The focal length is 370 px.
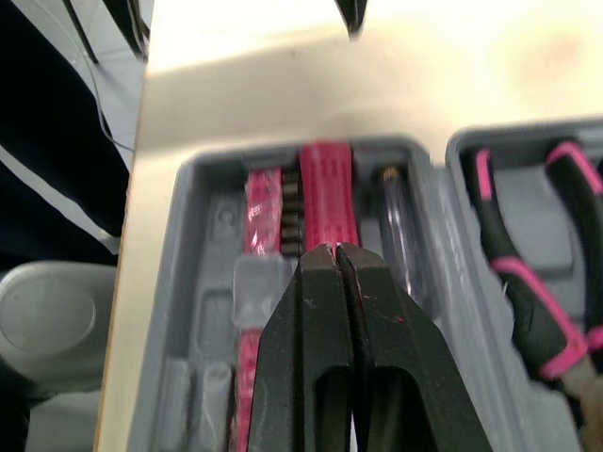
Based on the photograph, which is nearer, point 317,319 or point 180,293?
point 317,319

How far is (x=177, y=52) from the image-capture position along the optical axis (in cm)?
25.7

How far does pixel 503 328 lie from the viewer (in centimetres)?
13.1

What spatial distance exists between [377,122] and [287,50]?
0.09m

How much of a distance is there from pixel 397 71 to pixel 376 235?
0.12m

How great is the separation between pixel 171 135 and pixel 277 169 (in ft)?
0.27

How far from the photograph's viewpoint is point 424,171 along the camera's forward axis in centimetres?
16.6

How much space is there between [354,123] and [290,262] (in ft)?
0.30

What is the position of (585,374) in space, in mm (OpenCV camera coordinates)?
(93, 49, 120)

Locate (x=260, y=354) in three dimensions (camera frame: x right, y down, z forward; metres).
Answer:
(-0.007, 0.021, 0.061)

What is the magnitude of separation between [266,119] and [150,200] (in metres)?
0.08

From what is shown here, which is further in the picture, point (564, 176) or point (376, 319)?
point (564, 176)

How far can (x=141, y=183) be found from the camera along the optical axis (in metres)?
0.20

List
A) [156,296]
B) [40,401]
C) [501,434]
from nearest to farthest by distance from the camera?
[501,434]
[156,296]
[40,401]

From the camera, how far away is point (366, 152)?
0.580 ft

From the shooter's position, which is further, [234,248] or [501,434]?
[234,248]

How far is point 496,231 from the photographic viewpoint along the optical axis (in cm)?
15.0

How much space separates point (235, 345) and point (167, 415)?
0.03m

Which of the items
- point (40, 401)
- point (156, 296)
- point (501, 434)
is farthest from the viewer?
point (40, 401)

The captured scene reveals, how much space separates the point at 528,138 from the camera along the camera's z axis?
172 millimetres

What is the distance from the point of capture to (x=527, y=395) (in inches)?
4.74

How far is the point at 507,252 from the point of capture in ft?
0.48

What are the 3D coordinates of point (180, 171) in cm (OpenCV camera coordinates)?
(-5.9, -2.7, 18.0)
